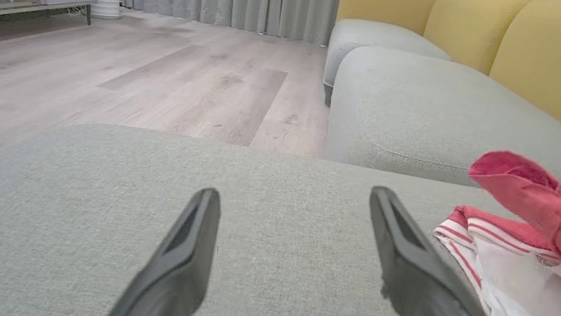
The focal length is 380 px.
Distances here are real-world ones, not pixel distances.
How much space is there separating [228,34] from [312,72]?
1141mm

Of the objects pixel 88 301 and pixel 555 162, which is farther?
pixel 555 162

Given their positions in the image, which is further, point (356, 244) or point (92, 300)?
point (356, 244)

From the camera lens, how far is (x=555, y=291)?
0.702ft

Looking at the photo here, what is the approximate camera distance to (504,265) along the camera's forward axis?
24.2 cm

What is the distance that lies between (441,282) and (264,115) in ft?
5.191

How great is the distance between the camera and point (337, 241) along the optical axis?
11.64 inches

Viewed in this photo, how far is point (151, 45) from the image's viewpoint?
245.2cm

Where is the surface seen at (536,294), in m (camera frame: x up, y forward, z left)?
(-0.082, 0.220, -0.154)

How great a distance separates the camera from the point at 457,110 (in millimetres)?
770

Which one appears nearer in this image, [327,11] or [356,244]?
[356,244]

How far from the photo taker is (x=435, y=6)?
249.1 centimetres

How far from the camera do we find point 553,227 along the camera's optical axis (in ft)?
0.671

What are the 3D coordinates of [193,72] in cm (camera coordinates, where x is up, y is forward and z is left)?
(45.0, 203.7, 45.9)

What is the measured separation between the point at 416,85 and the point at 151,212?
79.2cm

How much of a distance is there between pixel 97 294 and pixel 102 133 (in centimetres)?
26.6

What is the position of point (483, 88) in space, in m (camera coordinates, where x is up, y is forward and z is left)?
(0.195, 1.048, -0.563)

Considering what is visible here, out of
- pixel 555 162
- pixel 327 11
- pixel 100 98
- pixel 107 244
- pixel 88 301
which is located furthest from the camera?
pixel 327 11

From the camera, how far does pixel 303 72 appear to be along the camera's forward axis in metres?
2.448

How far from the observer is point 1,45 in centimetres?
196.9

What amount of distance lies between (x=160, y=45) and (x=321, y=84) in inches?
42.44

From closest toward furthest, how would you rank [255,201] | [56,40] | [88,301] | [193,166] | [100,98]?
[88,301] < [255,201] < [193,166] < [100,98] < [56,40]

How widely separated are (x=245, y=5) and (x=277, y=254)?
3614mm
